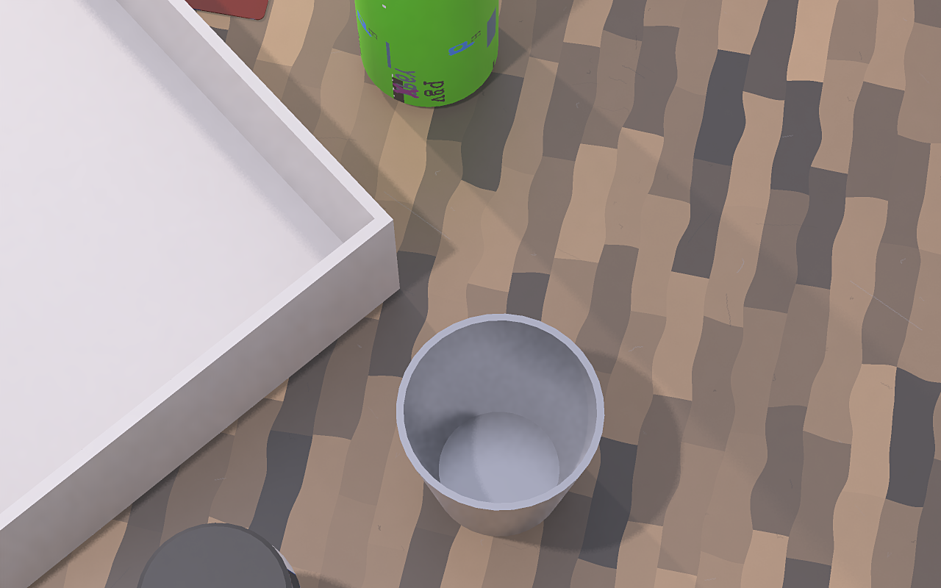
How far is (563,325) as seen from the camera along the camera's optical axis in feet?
3.107

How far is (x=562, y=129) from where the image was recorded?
98.5 cm

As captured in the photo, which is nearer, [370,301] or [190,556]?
[190,556]

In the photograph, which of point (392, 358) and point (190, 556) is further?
point (392, 358)

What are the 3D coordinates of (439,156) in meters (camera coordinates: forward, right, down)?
(0.980, -0.014, -0.064)

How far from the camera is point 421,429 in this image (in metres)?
0.881

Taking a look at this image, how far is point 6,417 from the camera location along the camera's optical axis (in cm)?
92.9

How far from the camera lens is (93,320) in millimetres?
946

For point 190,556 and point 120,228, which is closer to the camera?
point 190,556

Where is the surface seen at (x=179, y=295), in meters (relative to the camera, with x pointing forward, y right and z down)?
(0.951, -0.131, 0.001)

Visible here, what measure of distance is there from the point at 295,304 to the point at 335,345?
70 millimetres

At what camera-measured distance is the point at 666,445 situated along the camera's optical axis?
925mm

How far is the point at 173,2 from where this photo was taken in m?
0.926

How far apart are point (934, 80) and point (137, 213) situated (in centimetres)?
37.9

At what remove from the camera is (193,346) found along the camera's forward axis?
3.088 ft

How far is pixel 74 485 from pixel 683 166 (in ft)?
1.044

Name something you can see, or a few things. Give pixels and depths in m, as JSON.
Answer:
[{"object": "cup", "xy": [500, 420], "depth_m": 0.926}]

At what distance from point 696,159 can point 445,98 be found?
120 millimetres
